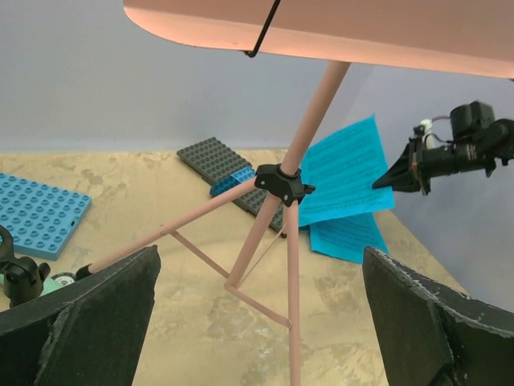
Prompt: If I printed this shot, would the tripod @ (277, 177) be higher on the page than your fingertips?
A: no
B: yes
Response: B: yes

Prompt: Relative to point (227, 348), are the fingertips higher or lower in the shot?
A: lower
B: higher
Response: B: higher

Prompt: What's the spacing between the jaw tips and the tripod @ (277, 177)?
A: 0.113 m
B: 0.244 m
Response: B: 0.244 m

